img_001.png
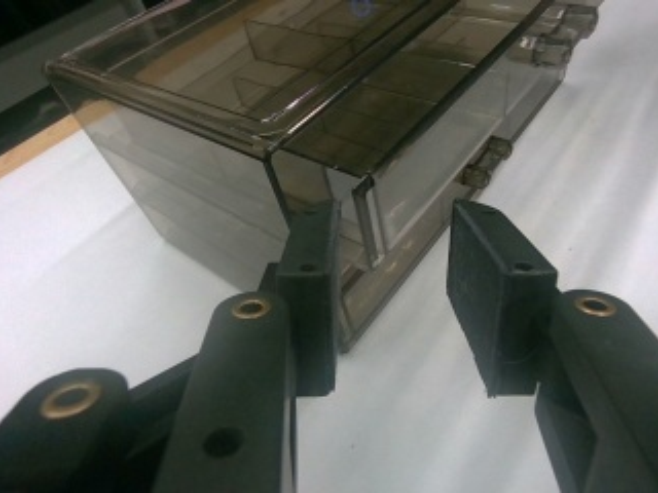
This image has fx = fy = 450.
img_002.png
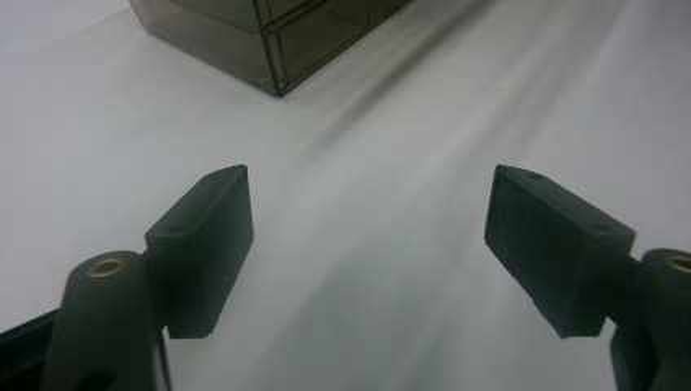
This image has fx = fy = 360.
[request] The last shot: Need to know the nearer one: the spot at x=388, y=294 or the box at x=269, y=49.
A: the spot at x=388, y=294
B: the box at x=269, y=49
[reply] A: the spot at x=388, y=294
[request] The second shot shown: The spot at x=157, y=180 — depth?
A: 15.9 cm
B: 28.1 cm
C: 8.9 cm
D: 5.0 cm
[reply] A: 15.9 cm
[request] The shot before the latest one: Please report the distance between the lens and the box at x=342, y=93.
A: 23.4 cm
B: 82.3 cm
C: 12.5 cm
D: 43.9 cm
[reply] C: 12.5 cm
